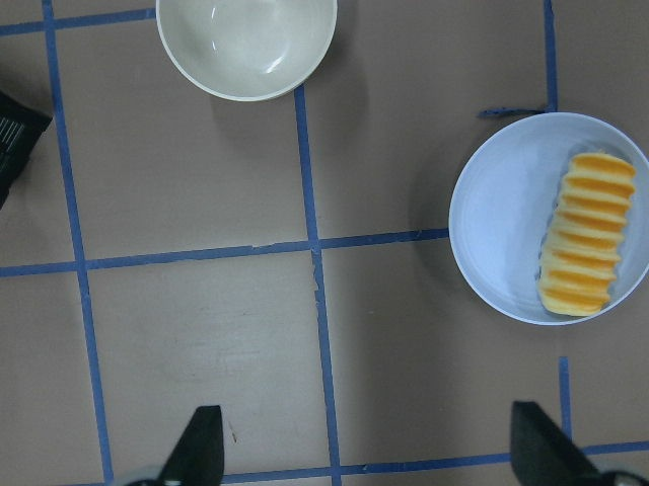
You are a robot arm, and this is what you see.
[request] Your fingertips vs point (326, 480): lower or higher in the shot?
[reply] Higher
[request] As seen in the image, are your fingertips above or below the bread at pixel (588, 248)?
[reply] Below
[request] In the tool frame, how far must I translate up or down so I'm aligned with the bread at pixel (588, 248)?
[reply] 25 mm up
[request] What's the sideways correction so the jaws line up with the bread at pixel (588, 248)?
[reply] 230 mm right
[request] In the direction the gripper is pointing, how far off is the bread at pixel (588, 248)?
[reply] Roughly 278 mm
